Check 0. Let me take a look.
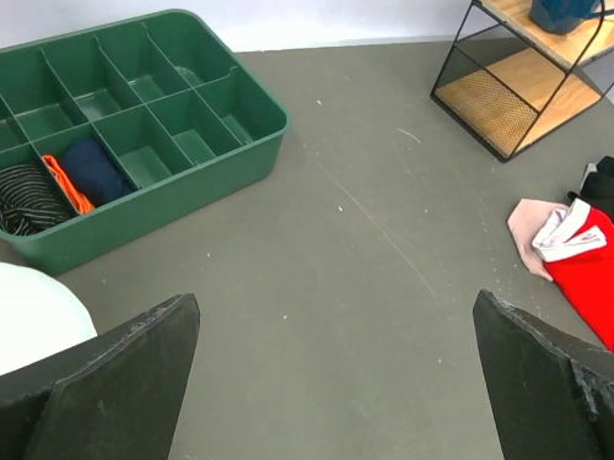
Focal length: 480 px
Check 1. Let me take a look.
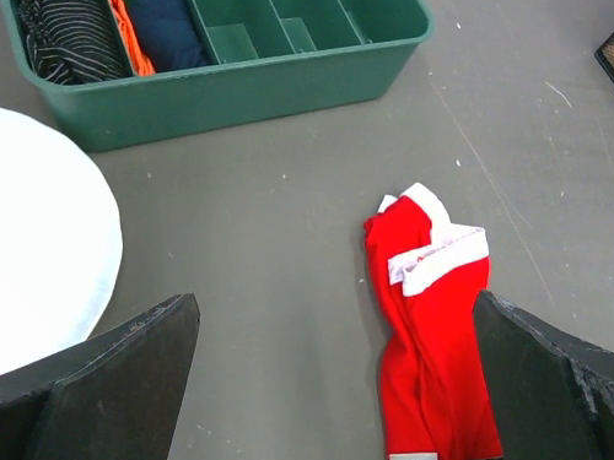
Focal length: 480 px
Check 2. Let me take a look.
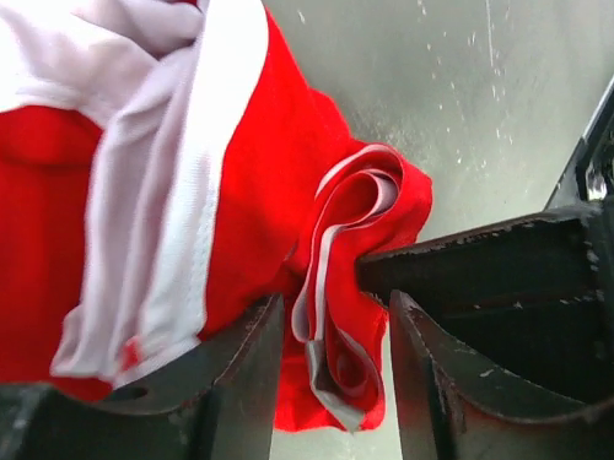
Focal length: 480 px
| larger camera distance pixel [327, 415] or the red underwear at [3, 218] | Pixel [327, 415] |
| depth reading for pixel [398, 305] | 13 centimeters |
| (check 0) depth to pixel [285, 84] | 70 centimeters |
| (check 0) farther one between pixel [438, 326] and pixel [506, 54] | Pixel [506, 54] |
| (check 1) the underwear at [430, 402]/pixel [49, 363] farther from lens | The underwear at [430, 402] |
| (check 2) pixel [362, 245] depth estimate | 15 centimeters |
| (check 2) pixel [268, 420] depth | 12 centimeters |
